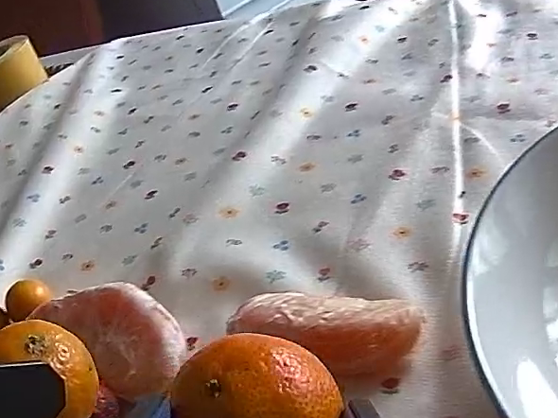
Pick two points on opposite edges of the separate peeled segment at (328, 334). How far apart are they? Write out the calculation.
True size ~ 7.0 cm
Edge pixels: (227, 328), (416, 341)
Size in pixels = sqrt((416 - 227)**2 + (341 - 328)**2) = 189 px
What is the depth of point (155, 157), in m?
0.422
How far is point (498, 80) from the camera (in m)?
0.364
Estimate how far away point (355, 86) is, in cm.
41.1
